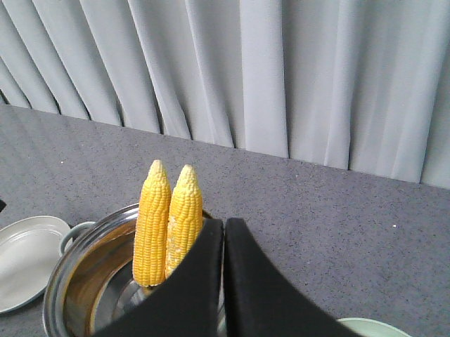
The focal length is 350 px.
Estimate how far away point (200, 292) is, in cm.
7.3
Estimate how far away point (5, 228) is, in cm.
68.4
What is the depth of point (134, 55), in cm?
78.5
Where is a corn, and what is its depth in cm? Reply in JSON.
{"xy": [150, 236], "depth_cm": 48.0}
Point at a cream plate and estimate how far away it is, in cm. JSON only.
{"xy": [30, 240], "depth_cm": 67.7}
